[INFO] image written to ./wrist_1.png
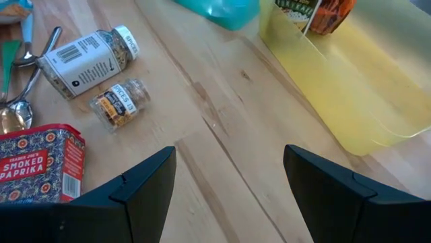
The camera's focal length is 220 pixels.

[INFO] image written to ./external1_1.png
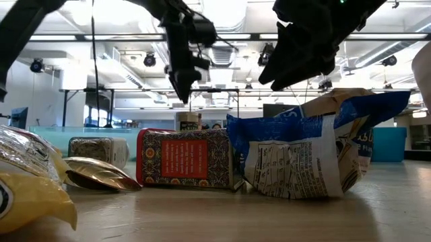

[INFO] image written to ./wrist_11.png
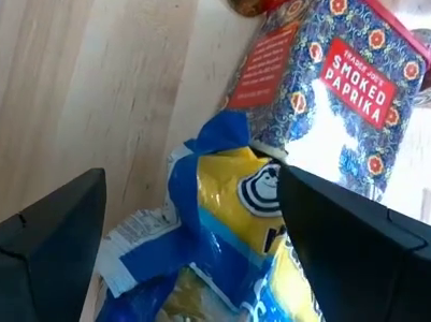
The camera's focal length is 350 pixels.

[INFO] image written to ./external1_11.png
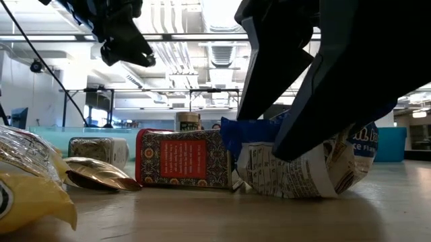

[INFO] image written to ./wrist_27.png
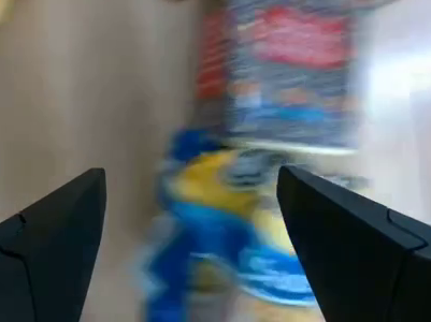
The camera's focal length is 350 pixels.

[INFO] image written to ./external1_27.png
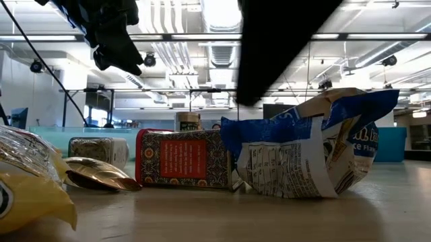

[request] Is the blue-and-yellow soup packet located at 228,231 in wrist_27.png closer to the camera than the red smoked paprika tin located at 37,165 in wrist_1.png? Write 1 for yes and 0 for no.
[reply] 1
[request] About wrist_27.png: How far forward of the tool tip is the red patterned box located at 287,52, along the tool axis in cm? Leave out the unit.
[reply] 4.7
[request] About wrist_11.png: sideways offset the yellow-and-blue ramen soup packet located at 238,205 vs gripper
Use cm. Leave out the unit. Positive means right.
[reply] 1.1
